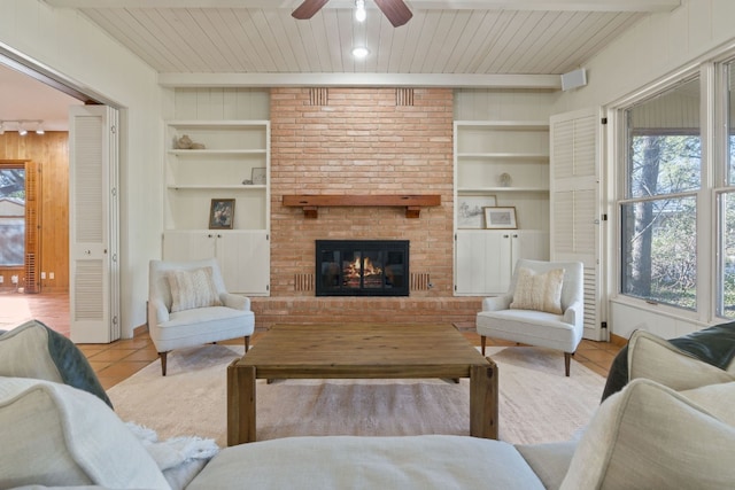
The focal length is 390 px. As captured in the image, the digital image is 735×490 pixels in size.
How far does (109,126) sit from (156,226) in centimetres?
118

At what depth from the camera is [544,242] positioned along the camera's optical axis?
4.69 metres

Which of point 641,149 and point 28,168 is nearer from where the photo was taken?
point 641,149

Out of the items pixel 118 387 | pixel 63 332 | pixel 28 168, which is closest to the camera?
pixel 118 387

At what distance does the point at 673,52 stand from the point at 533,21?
1088 mm

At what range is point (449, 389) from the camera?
2.59 metres

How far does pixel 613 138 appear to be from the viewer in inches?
151

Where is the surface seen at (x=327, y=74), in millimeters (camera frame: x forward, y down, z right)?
(4473, -1938, -449)

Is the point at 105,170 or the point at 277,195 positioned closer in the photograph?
the point at 105,170

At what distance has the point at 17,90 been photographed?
4773 millimetres

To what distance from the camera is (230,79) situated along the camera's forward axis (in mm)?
4477

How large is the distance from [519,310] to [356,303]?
5.85 ft

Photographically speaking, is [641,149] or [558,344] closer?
[558,344]

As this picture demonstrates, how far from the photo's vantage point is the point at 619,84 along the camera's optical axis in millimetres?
3654

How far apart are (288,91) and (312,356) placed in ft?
11.6

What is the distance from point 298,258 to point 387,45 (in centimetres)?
250

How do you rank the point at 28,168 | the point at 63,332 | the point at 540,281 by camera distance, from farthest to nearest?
the point at 28,168, the point at 63,332, the point at 540,281

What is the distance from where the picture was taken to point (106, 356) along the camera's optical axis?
335 centimetres

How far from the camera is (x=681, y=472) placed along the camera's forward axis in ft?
1.58

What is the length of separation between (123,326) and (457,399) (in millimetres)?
3310

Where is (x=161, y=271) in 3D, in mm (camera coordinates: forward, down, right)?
(3322, 222, -1734)

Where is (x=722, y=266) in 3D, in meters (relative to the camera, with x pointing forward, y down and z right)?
(2.73, 0.15, 2.45)

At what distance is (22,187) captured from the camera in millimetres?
7094
